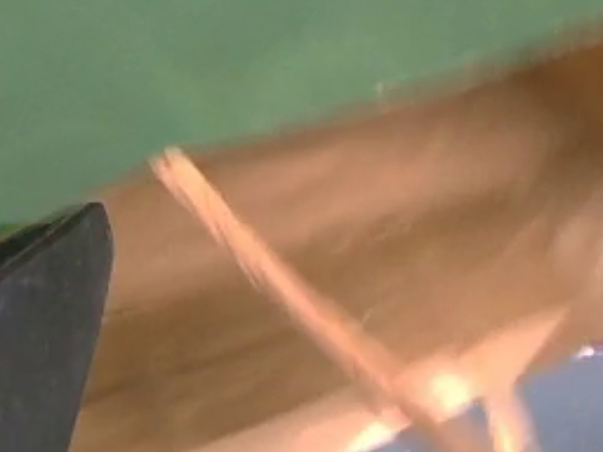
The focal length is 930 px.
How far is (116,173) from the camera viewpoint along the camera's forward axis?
0.12 metres

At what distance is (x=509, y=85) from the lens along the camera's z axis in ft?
0.77

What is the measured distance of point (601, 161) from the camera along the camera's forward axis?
0.741 feet

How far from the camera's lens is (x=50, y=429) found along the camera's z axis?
0.427 feet

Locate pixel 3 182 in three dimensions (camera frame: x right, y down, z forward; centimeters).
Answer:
(-3.9, -0.6, 12.3)

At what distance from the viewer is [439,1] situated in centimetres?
14.2

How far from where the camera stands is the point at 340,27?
0.449 ft

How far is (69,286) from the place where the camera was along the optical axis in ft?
0.44

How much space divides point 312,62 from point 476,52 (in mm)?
25

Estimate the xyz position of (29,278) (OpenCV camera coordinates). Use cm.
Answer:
(-3.4, 0.6, 12.0)

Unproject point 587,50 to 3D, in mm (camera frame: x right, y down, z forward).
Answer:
(72, -44, 225)

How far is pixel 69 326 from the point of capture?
5.37 inches

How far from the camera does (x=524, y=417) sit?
633mm
